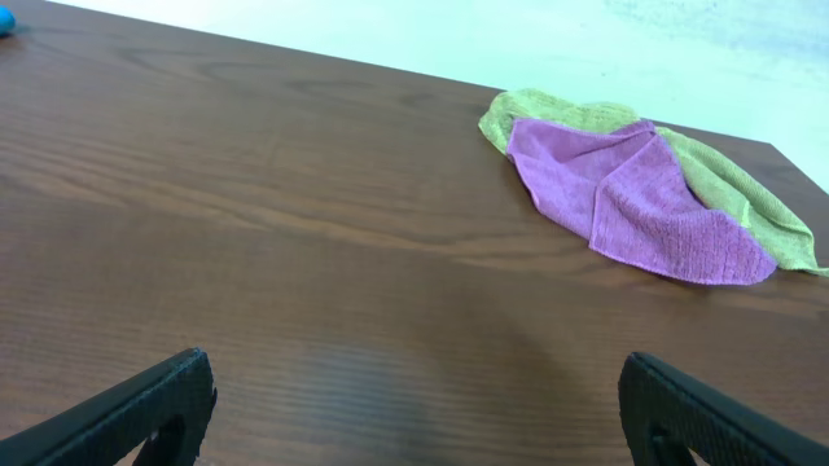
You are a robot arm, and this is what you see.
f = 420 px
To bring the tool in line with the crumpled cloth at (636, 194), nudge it right.
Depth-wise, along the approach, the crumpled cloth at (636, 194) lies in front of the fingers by 29 cm.
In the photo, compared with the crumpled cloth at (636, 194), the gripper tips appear lower.
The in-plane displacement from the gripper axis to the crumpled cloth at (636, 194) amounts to 20 cm to the right and 6 cm down.
